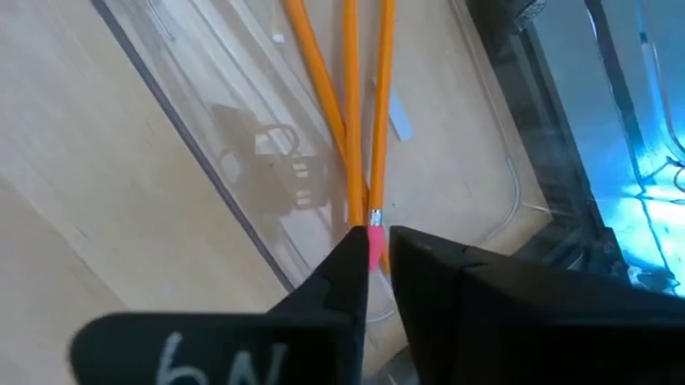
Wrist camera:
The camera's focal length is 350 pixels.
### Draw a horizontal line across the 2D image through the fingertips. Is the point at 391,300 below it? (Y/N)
Y.

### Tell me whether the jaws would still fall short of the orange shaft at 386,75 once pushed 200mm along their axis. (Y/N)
N

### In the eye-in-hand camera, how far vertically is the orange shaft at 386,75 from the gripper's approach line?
49mm up relative to the gripper axis.

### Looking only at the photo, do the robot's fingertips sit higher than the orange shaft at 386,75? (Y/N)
N.

